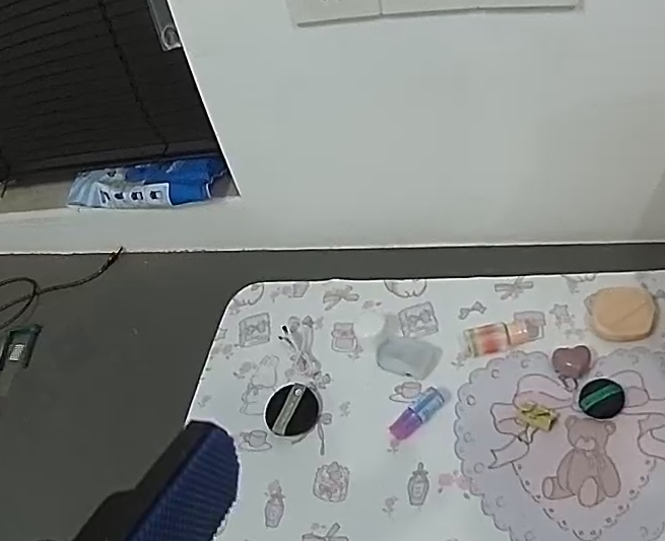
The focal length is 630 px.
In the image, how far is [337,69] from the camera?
0.56 m

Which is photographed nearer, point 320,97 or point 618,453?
point 618,453

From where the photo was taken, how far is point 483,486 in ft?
1.61

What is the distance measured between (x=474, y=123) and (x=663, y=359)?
0.29 metres

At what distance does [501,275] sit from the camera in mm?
643

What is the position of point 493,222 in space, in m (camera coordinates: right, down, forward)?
(0.173, -0.052, 0.655)

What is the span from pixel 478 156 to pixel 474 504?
0.33 meters

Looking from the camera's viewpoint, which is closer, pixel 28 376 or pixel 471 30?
pixel 471 30

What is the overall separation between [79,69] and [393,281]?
1.497 ft

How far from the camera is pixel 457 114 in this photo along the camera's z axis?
22.17 inches

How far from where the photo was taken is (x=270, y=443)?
58.1 cm

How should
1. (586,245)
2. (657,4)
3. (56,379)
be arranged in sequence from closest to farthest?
(657,4) → (586,245) → (56,379)

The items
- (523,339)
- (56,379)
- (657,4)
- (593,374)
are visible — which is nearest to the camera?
(657,4)

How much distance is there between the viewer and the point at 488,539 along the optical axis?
45.8cm

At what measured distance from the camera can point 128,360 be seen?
0.71 m

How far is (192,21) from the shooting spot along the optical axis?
0.56m

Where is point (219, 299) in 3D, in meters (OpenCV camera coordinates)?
(-0.135, 0.035, 0.734)

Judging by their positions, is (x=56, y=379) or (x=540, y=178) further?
(x=56, y=379)

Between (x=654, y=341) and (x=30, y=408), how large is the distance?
2.339 feet

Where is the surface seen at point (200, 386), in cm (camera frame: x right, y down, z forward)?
(-14.5, 12.2, 65.2)

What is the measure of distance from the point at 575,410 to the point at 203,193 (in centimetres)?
46.3

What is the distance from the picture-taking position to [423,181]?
2.083 ft

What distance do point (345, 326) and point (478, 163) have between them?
0.711 feet
